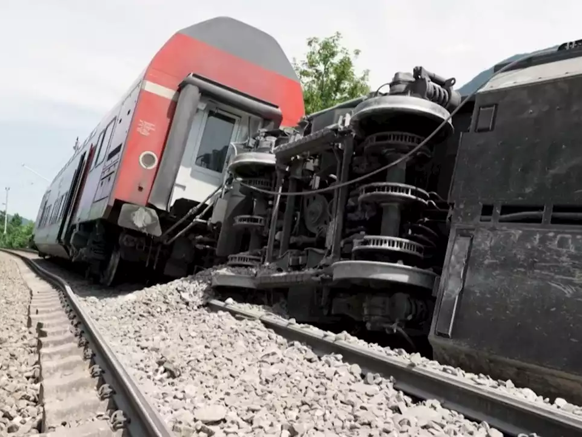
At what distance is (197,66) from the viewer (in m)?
9.61

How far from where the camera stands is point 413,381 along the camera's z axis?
3.22 metres

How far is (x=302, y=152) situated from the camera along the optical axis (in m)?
6.63

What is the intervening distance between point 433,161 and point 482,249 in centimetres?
189

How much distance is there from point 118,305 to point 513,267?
5533 mm

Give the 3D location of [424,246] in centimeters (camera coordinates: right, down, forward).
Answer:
(115, 24, 491)

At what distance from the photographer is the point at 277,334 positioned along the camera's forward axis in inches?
195

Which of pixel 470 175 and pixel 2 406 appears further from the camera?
pixel 470 175

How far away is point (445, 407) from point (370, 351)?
0.79 meters

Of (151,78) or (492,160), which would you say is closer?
(492,160)

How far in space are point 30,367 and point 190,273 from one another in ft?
20.1

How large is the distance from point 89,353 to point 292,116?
668cm

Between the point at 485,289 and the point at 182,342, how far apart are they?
2.57m

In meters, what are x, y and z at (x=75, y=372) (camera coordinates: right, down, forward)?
(-1.56, 1.11, 4.17)

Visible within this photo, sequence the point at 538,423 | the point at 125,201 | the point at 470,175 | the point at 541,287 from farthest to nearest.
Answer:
the point at 125,201, the point at 470,175, the point at 541,287, the point at 538,423

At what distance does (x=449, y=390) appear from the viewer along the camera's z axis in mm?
2972

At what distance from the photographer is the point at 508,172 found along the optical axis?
12.8 ft

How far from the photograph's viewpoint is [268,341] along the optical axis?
4.68 m

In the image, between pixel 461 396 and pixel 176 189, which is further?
pixel 176 189

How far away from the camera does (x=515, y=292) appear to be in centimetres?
356

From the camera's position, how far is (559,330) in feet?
10.7

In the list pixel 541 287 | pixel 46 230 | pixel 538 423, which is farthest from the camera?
pixel 46 230

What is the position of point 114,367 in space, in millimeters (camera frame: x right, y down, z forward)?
(-1142, 962, 3718)
